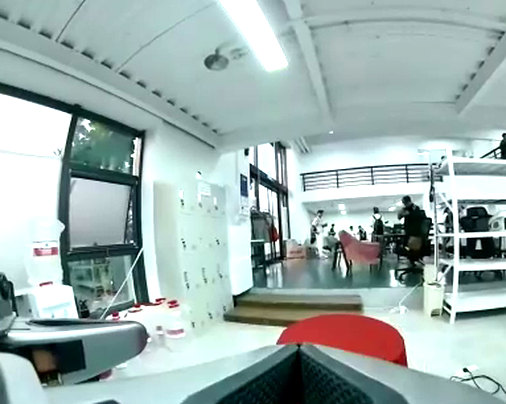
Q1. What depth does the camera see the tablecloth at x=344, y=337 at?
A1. 0.59 m

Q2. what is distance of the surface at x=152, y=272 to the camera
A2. 2.23 m

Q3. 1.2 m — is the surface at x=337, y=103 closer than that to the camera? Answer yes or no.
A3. no

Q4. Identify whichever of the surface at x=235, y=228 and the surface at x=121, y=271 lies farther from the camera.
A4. the surface at x=235, y=228

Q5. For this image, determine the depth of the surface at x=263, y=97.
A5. 2.59 m

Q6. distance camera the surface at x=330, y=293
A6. 2.40 m

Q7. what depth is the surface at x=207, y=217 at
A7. 2.52 m

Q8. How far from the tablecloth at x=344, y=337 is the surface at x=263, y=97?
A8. 2.76 m

